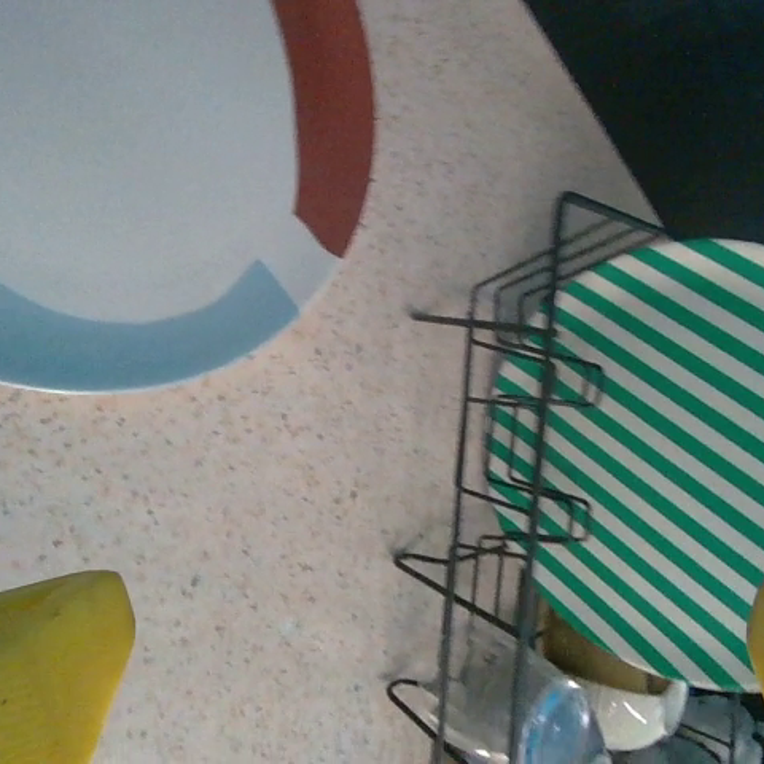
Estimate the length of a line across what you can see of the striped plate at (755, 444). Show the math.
Real size ≈ 24.5 cm
Edge pixels: (737, 242), (737, 688)
Apparent size = 688 − 242 = 446 px
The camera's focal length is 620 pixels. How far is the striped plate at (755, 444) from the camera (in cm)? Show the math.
Depth = focal length × real size ÷ apparent size = 620 × 24.5 ÷ 446 = 34.1 cm
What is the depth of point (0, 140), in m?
0.210
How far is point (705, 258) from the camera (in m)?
0.347
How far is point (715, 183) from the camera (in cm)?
51.9
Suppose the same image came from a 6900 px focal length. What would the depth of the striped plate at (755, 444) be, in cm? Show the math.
Depth = focal length × real size ÷ apparent size = 6900 × 24.5 ÷ 446 = 379.0 cm
